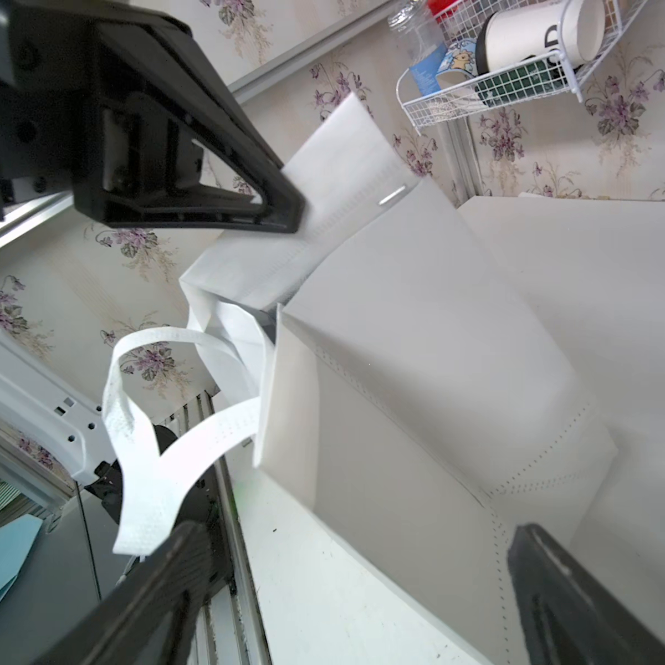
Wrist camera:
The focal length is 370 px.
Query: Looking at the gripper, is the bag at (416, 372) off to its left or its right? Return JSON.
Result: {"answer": "right"}
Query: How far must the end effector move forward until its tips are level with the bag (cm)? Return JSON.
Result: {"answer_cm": 9.5}
